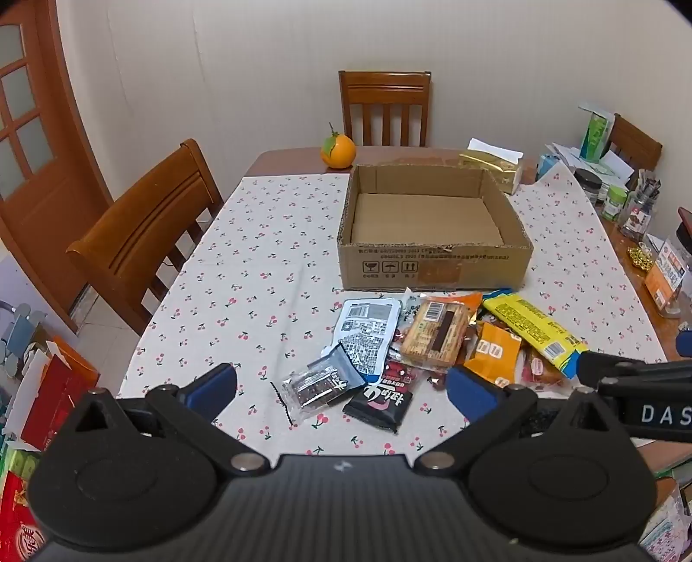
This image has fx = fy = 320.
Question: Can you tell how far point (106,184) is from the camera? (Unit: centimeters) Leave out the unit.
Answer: 155.0

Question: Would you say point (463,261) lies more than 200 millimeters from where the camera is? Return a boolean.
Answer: True

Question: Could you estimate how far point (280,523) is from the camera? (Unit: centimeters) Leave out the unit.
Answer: 4.2

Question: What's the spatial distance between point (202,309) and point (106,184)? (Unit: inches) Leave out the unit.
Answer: 72.8

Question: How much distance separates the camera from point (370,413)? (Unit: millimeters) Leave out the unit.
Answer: 295

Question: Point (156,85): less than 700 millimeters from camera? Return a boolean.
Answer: False

